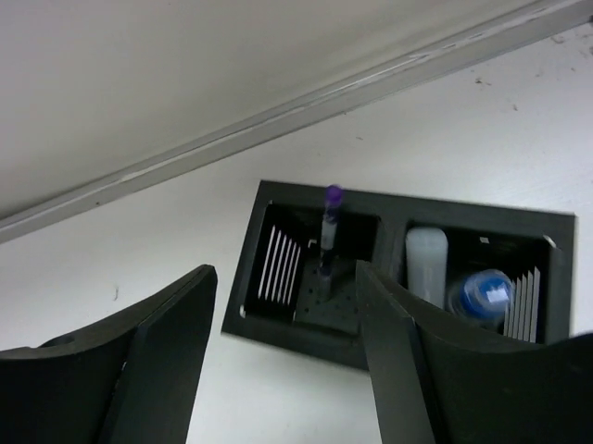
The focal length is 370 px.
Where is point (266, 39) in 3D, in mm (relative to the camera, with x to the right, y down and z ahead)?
(-30, -174, 341)

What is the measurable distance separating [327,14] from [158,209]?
0.917 ft

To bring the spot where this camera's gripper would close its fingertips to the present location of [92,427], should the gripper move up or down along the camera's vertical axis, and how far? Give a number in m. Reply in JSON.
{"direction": "down", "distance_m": 0.017}

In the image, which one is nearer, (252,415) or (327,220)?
(327,220)

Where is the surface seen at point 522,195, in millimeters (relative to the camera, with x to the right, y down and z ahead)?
(200, -26, 324)

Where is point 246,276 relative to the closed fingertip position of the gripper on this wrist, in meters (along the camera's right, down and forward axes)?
(-0.028, 0.014, 0.087)

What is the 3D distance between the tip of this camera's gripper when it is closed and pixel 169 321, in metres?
0.062

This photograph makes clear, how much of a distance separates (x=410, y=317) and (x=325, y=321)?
0.242 m

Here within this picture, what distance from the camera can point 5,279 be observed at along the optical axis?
18.74 inches

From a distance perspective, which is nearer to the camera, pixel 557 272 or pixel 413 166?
pixel 557 272

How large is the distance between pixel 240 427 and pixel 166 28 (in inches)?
14.15

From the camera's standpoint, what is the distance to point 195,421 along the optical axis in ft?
1.153

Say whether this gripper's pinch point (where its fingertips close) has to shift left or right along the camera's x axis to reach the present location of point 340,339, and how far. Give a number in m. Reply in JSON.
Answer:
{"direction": "right", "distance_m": 0.029}

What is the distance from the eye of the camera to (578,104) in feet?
1.089

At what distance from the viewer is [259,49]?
0.352 meters

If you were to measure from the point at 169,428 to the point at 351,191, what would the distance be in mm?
171

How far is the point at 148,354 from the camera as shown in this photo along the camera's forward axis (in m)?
0.082

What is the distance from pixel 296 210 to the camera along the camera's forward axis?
0.249 m

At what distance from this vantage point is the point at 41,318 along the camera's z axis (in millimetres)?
441

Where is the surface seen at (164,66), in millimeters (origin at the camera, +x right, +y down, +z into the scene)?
(-125, -149, 340)

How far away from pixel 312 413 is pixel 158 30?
13.97 inches

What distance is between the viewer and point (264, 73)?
0.386 metres

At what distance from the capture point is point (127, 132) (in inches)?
16.48

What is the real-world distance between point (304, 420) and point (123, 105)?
0.355m

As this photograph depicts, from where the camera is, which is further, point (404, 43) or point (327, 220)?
point (404, 43)

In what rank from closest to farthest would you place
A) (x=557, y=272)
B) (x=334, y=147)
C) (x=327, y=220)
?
(x=557, y=272)
(x=327, y=220)
(x=334, y=147)

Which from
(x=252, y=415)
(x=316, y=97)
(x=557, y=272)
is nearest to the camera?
(x=557, y=272)
